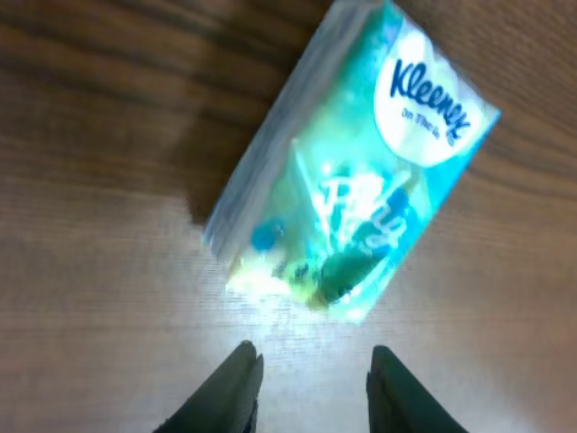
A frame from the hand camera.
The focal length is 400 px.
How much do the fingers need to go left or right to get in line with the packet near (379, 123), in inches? 0.6 inches right.
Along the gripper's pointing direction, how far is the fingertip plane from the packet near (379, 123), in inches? About 0.7 inches.
